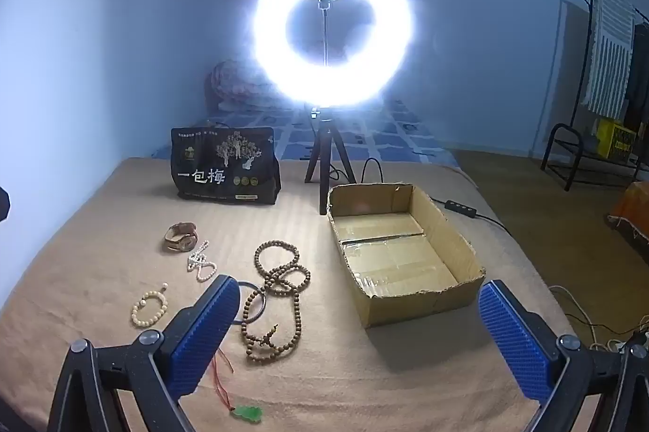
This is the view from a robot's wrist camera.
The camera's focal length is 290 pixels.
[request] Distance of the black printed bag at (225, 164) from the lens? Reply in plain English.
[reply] The depth of the black printed bag at (225, 164) is 53.8 centimeters.
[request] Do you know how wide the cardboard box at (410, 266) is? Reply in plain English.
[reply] The real-world width of the cardboard box at (410, 266) is close to 18.1 centimeters.
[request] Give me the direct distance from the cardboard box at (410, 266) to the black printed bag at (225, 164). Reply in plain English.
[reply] Measured in 3D, the distance from the cardboard box at (410, 266) to the black printed bag at (225, 164) is 40.0 centimeters.
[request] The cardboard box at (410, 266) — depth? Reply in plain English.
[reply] From where the picture was taken, the cardboard box at (410, 266) is about 43.3 centimeters away.
